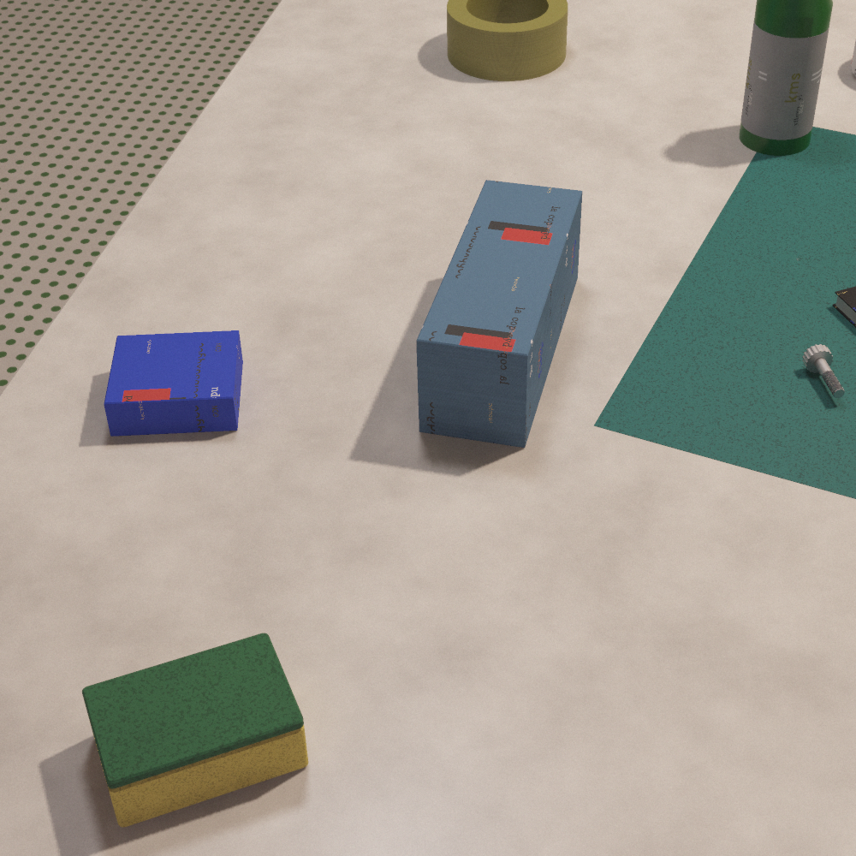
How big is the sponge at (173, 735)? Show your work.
True span: about 10.0 cm
Endpoints: (100, 758), (294, 699)
Span in the image = sqrt((294 - 100)^2 + (758 - 699)^2) = 203 px
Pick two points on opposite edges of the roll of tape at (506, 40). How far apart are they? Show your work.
True span: about 10.9 cm
Endpoints: (447, 40), (566, 40)
Span in the image = 566 - 447 = 119 px
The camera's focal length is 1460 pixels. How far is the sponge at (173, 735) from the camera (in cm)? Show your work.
Distance from the camera = focal length * true span / span in the image = 1460 * 10.0 / 203 = 71.9 cm
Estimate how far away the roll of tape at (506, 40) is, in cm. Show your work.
Distance from the camera = focal length * true span / span in the image = 1460 * 10.9 / 119 = 133.7 cm
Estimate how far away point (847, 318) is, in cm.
104.6
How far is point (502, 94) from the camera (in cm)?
131.7
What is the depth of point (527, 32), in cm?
130.8
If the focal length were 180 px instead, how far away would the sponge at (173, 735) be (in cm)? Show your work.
Distance from the camera = focal length * true span / span in the image = 180 * 10.0 / 203 = 8.9 cm
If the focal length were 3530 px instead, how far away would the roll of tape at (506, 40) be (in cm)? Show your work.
Distance from the camera = focal length * true span / span in the image = 3530 * 10.9 / 119 = 323.3 cm
